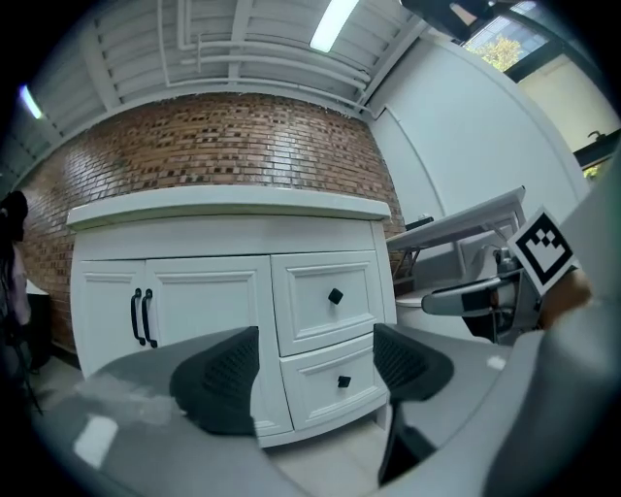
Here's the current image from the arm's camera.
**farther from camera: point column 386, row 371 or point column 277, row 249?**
Point column 277, row 249.

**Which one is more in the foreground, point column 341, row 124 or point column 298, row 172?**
Point column 298, row 172.

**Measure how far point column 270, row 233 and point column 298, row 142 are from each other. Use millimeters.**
1026 mm.

